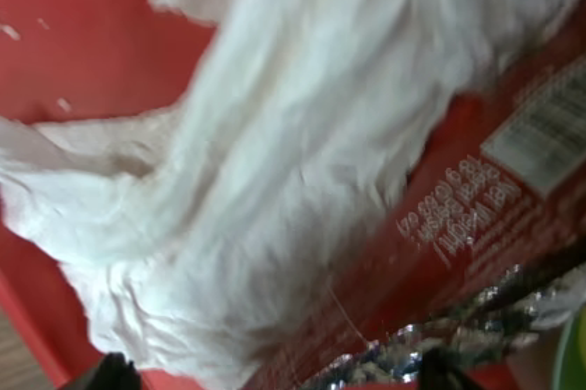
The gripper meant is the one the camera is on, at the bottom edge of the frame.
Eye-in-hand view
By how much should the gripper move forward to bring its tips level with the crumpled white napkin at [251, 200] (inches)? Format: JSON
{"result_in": 1.3}
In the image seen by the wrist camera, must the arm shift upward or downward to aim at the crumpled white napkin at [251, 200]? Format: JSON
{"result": "up"}
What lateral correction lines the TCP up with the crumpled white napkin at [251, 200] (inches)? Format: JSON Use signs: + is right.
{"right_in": -0.2}
